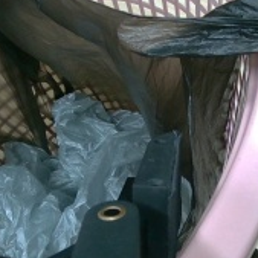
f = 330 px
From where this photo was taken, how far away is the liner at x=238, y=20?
Close to 79 millimetres.
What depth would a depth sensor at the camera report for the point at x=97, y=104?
284 millimetres, roughly.
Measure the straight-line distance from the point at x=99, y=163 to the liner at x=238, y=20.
Looks like 195 millimetres.
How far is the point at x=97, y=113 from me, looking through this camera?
The depth is 285 millimetres.
